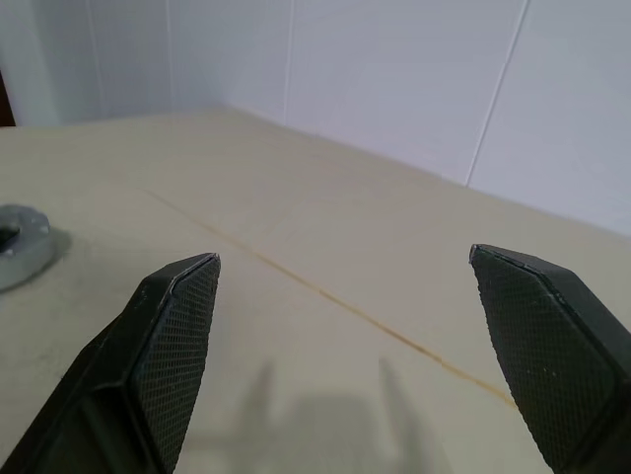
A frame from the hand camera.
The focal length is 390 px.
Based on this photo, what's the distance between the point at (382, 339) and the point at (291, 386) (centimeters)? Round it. 8 cm.
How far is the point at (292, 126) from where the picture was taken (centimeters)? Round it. 83 cm.
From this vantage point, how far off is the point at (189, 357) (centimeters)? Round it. 8 cm.
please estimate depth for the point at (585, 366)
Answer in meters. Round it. 0.06 m.
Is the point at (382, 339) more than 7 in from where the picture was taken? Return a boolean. True
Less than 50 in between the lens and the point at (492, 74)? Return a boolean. True
